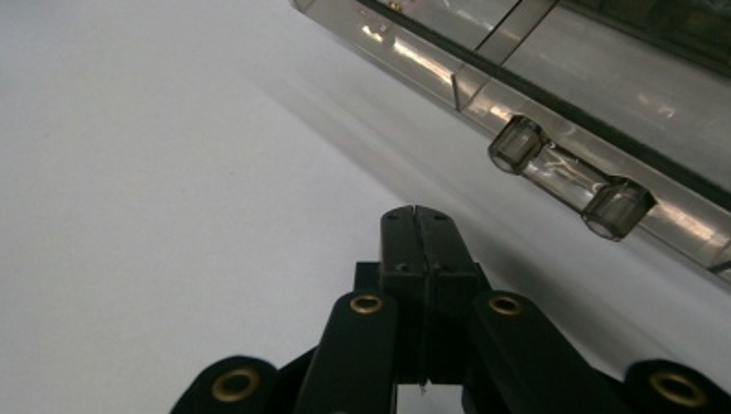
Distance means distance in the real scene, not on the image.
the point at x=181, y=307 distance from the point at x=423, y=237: 0.104 m.
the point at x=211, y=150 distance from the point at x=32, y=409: 0.115 m.
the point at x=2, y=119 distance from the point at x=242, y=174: 0.155 m.
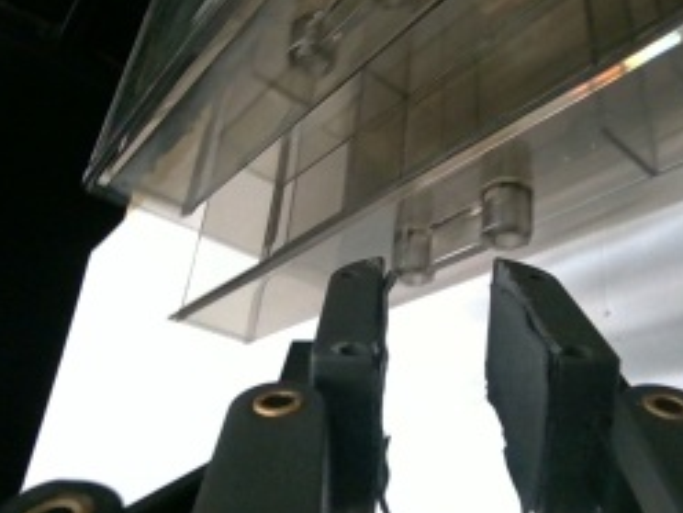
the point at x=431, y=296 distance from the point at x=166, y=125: 0.100 m.
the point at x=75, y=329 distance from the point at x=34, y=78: 0.849 m.
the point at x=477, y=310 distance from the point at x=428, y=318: 0.022 m.
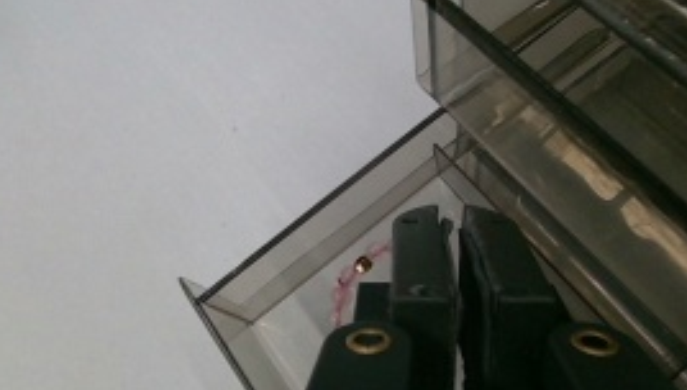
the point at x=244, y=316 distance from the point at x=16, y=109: 0.139 m.
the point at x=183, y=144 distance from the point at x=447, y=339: 0.164 m.
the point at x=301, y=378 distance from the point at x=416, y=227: 0.090 m.
